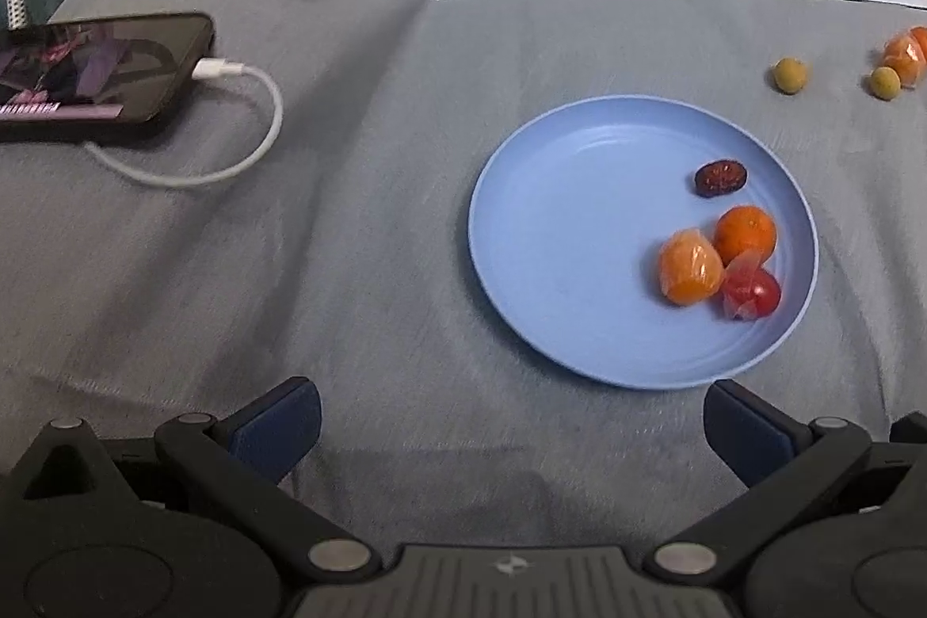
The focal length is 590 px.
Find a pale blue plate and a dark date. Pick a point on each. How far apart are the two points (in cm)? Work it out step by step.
Pale blue plate: pixel (573, 228), depth ≈ 34.2 cm
Dark date: pixel (721, 178), depth ≈ 34.6 cm
Offset in the image plane ≈ 9.8 cm
Depth offset = 34.6 − 34.2 = 0.4 cm
Total distance = √(offset in the image plane² + depth offset²) = √(9.8² + 0.4²) = 9.8 cm
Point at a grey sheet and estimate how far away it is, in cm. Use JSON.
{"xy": [177, 268], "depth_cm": 20.4}
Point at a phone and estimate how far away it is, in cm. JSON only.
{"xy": [74, 82], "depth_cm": 20.3}
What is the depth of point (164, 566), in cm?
5.0
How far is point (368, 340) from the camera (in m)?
0.30
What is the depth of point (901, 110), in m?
0.40
